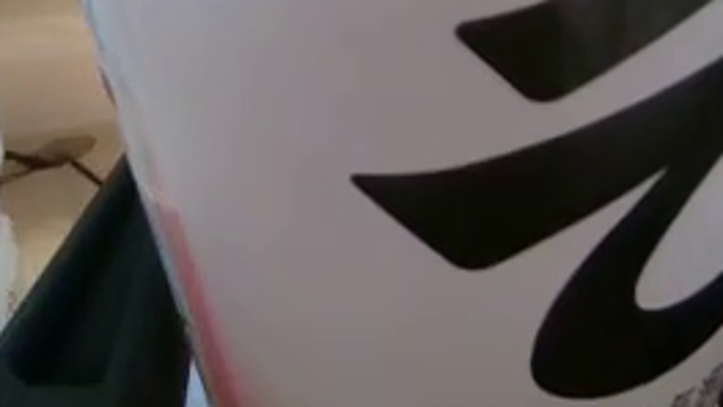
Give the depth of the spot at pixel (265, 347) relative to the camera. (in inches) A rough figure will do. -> 3 in
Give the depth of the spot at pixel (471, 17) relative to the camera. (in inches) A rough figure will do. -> 2 in
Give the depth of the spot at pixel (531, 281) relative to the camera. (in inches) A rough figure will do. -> 3 in
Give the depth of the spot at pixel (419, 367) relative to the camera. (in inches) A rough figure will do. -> 3 in
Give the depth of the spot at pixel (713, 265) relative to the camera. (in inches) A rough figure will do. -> 3 in
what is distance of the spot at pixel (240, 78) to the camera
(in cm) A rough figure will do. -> 6 cm
